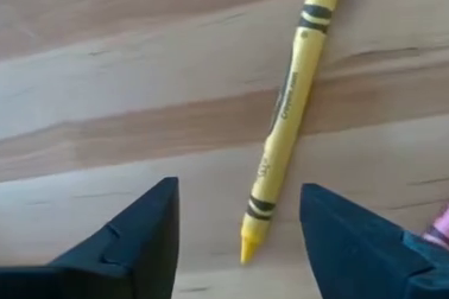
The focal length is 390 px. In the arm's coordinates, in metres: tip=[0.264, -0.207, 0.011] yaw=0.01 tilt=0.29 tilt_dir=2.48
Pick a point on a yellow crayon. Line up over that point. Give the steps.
Yellow crayon: pixel (285, 112)
Where the gripper would land: (257, 179)
Error right in the image ≈ 0.008 m
Error up in the image ≈ 0.022 m
Image right, in the arm's axes = (cos(yaw), sin(yaw)) = (cos(0.01), sin(0.01)) = (1.000, 0.010)
Image up, in the arm's axes = (-sin(yaw), cos(yaw)) = (-0.010, 1.000)
Move = error right × image right + error up × image up = 0.008 × (1.000, 0.010) + 0.022 × (-0.010, 1.000) = (0.008, 0.022) m
Goal = tip + move = (0.264, -0.207) + (0.008, 0.022) = (0.272, -0.185) m
Distance to move = √(0.008² + 0.022²) = 0.023 m
Lined up before moving (within 0.02 m)? 0.023 ≥ 0.02, so no
